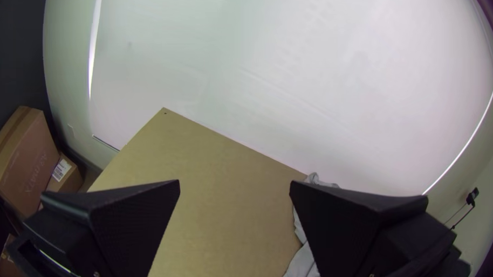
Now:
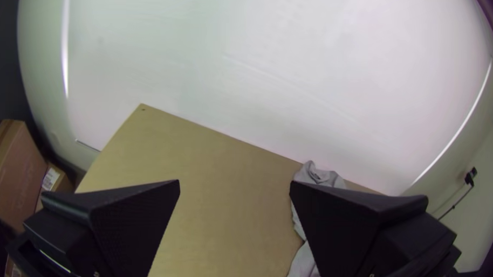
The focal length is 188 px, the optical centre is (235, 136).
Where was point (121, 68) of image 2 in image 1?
[146, 72]
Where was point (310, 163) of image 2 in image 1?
[314, 175]
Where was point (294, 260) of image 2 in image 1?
[292, 261]
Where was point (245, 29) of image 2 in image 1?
[262, 48]
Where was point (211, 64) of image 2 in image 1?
[230, 78]
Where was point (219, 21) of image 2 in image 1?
[240, 39]
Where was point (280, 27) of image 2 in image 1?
[293, 48]
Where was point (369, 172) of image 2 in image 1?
[371, 188]
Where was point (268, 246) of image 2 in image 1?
[269, 245]
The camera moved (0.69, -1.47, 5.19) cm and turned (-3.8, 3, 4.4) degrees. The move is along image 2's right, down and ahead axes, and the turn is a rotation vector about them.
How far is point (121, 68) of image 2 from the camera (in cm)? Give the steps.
In image 1: (146, 72)
Lens distortion: too large to triangulate
Depth ≈ 46.8 cm
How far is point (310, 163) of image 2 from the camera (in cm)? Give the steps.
In image 1: (314, 175)
Lens distortion: too large to triangulate
Depth ≈ 58.3 cm
